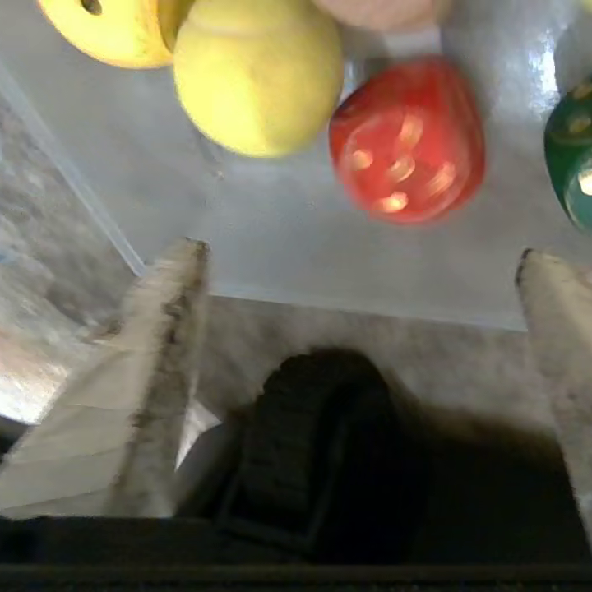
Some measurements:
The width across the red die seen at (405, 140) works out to 0.055 m.
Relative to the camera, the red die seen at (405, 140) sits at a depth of 0.185 m.
